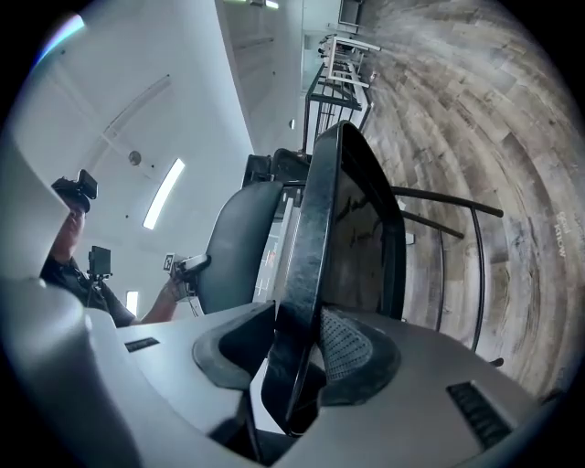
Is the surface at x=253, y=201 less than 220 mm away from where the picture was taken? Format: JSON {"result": false}
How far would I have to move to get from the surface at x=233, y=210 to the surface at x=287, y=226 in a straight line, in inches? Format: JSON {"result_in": 12.5}
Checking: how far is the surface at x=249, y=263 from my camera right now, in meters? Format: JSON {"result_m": 0.318}
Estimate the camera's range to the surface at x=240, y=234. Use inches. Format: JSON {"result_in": 13.3}
